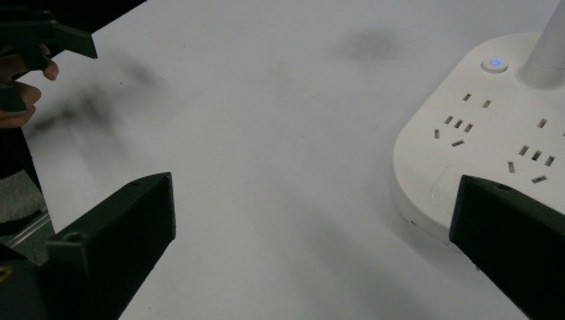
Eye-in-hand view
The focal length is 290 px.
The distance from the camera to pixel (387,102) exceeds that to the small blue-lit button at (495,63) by two inches.
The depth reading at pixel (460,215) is three inches.
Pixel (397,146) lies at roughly seven inches from the camera.
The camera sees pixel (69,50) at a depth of twelve inches.
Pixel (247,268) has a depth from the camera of eight inches.
